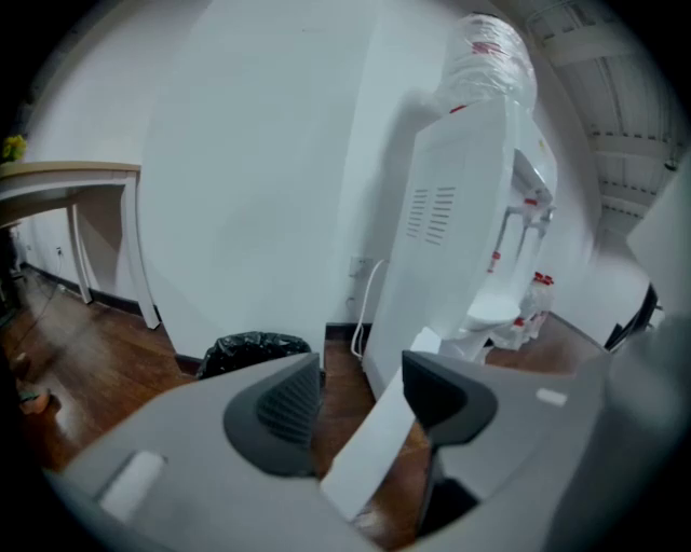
Am I right that pixel x=437, y=328 is closer to the camera than pixel x=287, y=412, or not? Write 1 for yes and 0 for no.
Answer:
0
Using depth, how far is pixel x=437, y=165 from pixel x=287, y=412 (millimeters)?
Answer:
About 425 mm.
I need to know which is nearer the camera, pixel x=323, y=242 or pixel x=455, y=329.
Answer:
Pixel x=455, y=329.
How much more distant than pixel x=222, y=303 is pixel x=385, y=308 (millimeters)?
Answer:
About 130 mm.
Could you estimate how far pixel x=437, y=165 is from the camera (millimeters)?
Answer:
About 276 mm.
Using depth, how far is pixel x=222, y=303 from pixel x=323, y=242 (millimeters)?
Answer:
About 287 mm.
